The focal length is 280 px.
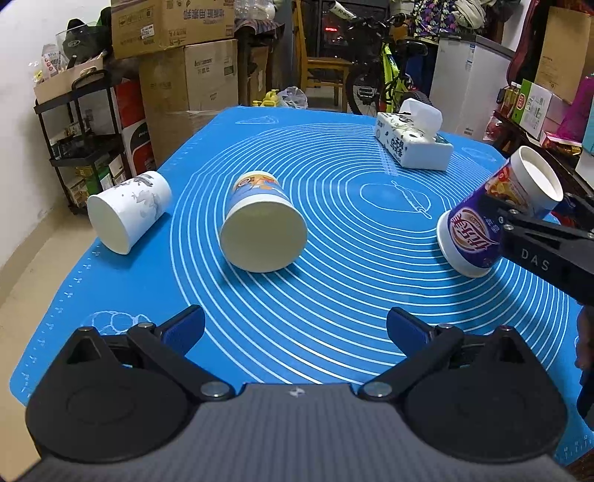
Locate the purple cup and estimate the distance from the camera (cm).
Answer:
(486,222), 19.3 cm

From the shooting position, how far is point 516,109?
81.2 cm

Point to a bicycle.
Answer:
(386,81)

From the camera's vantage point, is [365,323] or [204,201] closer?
[365,323]

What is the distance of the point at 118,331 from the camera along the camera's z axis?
18.0 cm

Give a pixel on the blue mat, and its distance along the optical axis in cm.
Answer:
(334, 296), 22.1 cm

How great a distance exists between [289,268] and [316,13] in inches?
117.61

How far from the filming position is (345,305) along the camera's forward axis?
0.705ft

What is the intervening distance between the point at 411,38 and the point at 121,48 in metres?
1.958

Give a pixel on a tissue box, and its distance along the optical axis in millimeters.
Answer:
(412, 142), 366 millimeters

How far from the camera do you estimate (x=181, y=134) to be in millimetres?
925

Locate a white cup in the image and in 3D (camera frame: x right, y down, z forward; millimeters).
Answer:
(128,211), at (-154, -28, 217)

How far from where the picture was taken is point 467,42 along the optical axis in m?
0.976

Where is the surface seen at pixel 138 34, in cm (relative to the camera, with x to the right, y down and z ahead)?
(-51.8, -67.5, 59.2)

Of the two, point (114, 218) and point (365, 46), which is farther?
point (365, 46)

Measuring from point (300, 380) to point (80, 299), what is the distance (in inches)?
8.24

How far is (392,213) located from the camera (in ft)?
1.011

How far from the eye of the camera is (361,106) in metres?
1.632

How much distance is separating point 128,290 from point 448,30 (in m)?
2.284

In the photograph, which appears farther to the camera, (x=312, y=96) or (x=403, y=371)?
(x=312, y=96)

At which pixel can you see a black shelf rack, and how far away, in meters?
(85, 148), 0.732 meters

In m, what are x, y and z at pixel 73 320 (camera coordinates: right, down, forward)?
(-0.199, 0.070, 0.178)

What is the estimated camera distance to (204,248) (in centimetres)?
25.3
